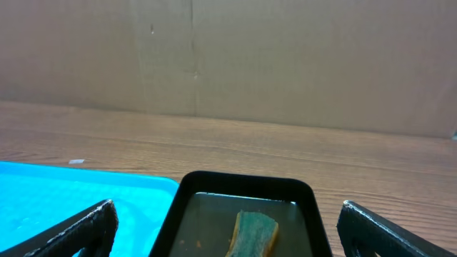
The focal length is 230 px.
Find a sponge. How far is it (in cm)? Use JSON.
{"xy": [255, 229], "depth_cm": 26.6}
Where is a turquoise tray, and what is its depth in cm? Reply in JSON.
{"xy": [46, 193], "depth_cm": 36.2}
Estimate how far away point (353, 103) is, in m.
0.586
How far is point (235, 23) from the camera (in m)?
0.537
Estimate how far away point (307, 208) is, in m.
0.323
